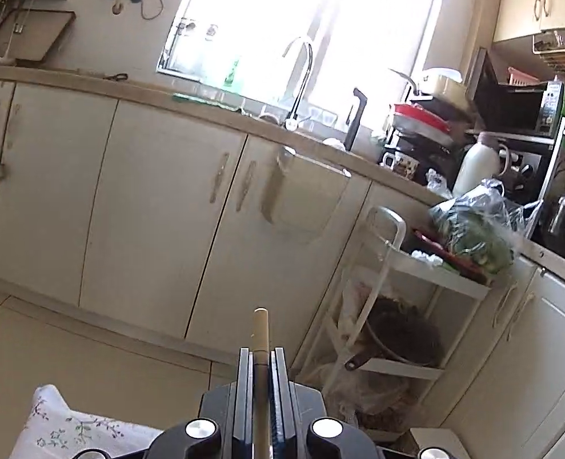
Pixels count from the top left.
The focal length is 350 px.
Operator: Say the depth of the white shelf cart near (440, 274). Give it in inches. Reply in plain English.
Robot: Maybe 30.7 inches.
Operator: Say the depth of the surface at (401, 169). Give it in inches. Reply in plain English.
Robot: Maybe 45.5 inches.
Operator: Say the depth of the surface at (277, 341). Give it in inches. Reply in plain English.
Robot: Maybe 42.9 inches.
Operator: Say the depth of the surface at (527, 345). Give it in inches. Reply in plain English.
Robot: Maybe 26.3 inches.
